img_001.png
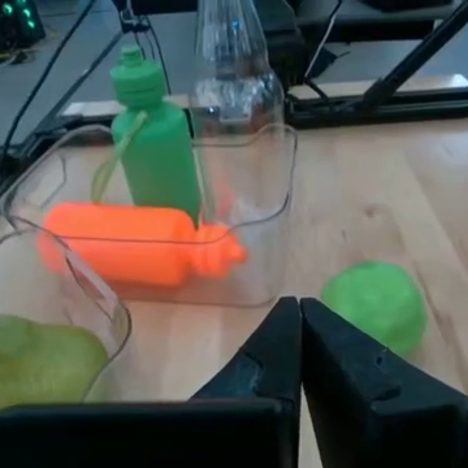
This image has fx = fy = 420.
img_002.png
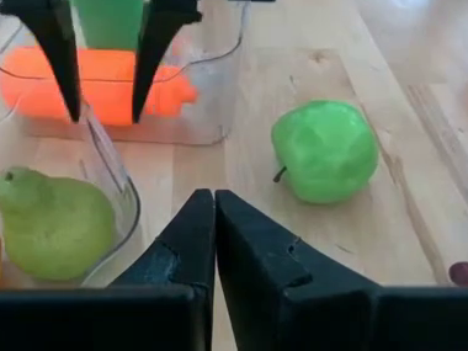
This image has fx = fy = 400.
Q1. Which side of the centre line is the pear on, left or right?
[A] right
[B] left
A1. B

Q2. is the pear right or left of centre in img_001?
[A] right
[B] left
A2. B

